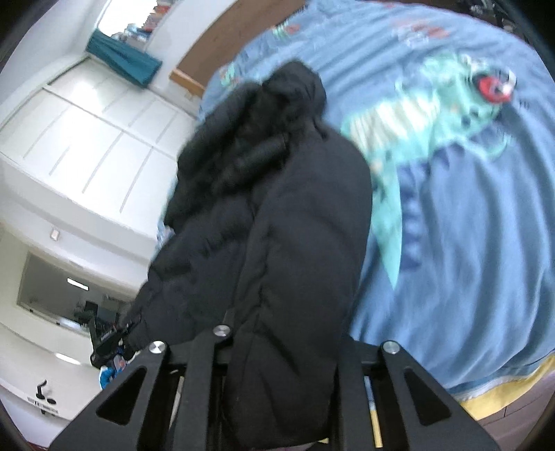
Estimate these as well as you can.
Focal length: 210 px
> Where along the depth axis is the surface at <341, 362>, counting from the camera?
0.066 m.
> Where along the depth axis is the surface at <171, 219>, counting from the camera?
0.515 m.
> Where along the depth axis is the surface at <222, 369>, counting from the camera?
0.073 m.
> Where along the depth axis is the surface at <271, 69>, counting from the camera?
0.716 m.
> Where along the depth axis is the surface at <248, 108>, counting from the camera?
0.342 m.
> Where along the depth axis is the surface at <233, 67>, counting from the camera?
1.159 m.
